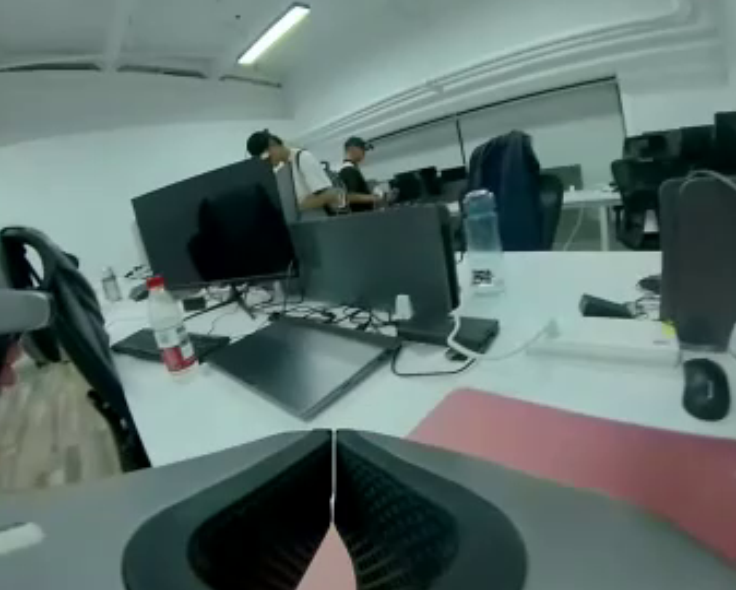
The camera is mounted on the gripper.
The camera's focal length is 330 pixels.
Guess how far the point at x=365, y=14 is from the lens. In feet, please. Round it. Say it as you would aloud.
Ten feet.
Could you work out the distance between the point at x=409, y=274 and the point at x=407, y=71, in feet? Round it. Say it as you would aloud.
Eleven feet.
Estimate the distance that separates the point at x=630, y=202 and the point at x=505, y=79. In feet, please. Round it. Say it as you would aloud.
Six feet.
Identify the one closer to the camera: the point at x=75, y=385 or the point at x=407, y=71.
The point at x=75, y=385.
How far from the camera would you say the point at x=630, y=202 is, in feet? Round it. Say it as you would aloud.
Six feet.
Which sits in front relative to the camera, the point at x=505, y=79 or the point at x=409, y=274?
The point at x=409, y=274.
What's the depth of the point at x=195, y=363 in this frame, in feet? Round it. Say it as you would aloud.
Two feet.
